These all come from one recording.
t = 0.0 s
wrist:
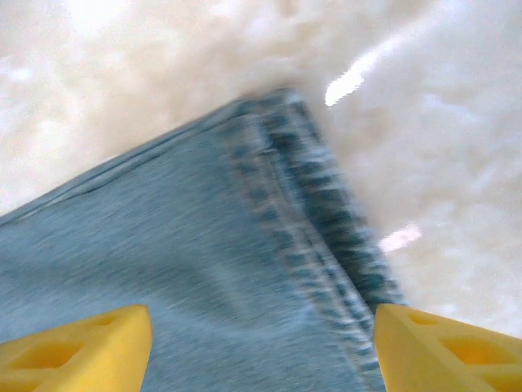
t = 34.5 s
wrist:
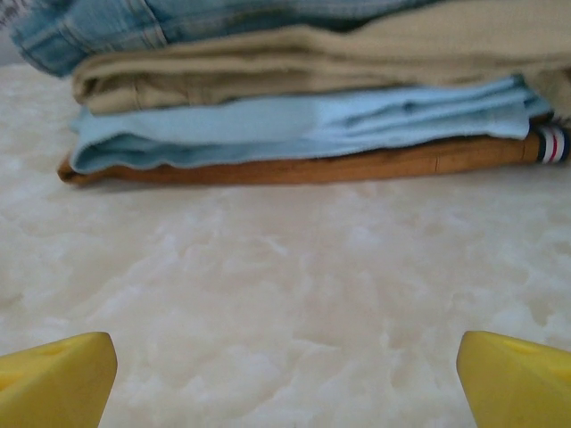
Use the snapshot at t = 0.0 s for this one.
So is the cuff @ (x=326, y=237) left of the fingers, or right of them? right
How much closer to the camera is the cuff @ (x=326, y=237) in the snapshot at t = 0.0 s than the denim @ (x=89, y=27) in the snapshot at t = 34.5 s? 4.4 centimetres
